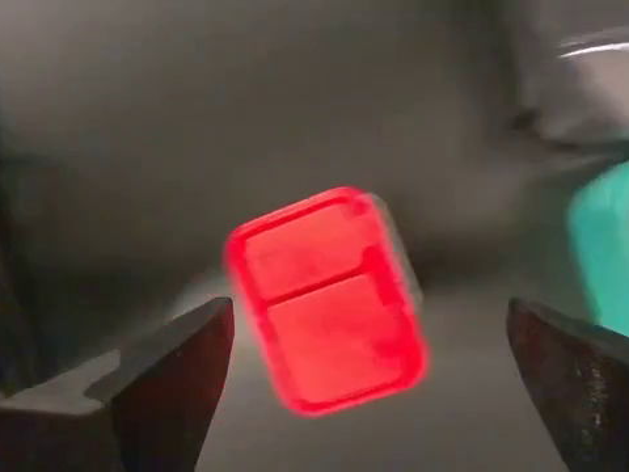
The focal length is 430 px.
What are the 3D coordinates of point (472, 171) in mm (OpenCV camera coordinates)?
(74, -30, 194)

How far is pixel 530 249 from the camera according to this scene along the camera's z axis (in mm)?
192

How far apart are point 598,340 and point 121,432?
0.083m

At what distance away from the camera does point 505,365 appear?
0.199 meters

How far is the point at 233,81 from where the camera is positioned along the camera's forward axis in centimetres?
21.6

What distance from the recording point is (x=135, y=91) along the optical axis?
0.228 m

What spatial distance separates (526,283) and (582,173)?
5.5 cm

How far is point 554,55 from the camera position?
0.183 meters

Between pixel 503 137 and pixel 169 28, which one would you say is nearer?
pixel 503 137

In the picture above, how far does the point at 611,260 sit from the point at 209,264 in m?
0.181

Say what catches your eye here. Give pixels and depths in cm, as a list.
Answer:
- upright red box [324,302]: 13.1 cm

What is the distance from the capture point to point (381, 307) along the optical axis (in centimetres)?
12.7

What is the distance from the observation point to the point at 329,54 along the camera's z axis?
0.204 m

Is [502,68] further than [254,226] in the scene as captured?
Yes

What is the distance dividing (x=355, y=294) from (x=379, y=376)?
2.6 cm

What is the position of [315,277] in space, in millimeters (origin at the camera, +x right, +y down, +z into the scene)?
(0, 13, 132)

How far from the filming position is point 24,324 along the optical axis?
0.824 feet

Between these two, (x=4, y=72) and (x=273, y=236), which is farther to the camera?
(x=4, y=72)
